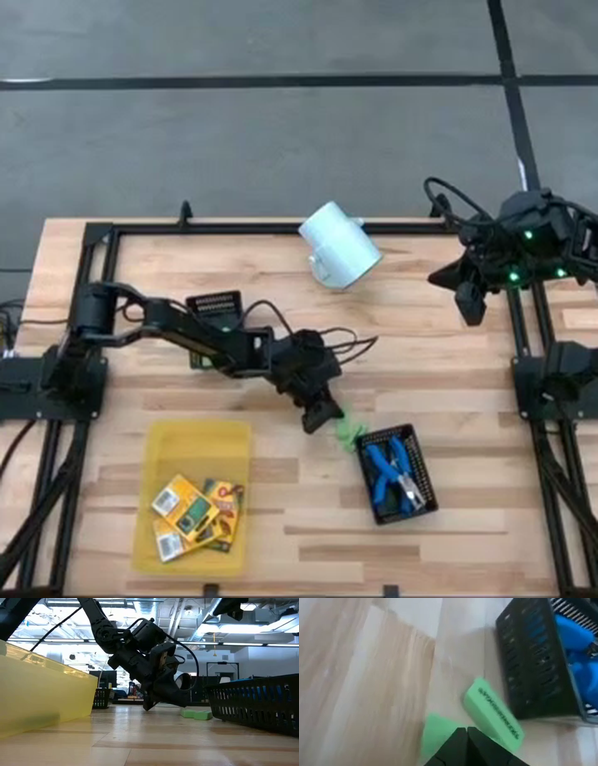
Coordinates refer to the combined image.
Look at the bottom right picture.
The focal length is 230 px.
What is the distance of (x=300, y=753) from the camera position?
8.2 centimetres

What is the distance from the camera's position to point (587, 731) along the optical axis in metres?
0.245

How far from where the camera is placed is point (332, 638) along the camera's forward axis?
0.106 m

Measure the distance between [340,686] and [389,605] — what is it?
5.8 centimetres

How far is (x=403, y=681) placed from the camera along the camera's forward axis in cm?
12.2

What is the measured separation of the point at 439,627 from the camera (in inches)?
6.03

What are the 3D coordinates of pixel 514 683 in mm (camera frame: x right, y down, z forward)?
(49, 1, 167)

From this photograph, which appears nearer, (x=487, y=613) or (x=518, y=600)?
(x=518, y=600)

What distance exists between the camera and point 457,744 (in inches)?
3.27

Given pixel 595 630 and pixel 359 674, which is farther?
pixel 595 630

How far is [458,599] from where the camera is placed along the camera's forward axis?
177 millimetres

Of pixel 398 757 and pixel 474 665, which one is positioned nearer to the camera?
pixel 398 757

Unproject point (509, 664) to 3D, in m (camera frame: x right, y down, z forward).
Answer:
(0.047, -0.013, 0.173)

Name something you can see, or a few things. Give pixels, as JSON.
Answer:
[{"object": "black mesh tray", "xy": [530, 674]}]

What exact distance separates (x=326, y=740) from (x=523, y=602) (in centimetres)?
15.0

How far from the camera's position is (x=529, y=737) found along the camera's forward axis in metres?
0.175

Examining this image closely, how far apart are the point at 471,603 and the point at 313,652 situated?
127mm
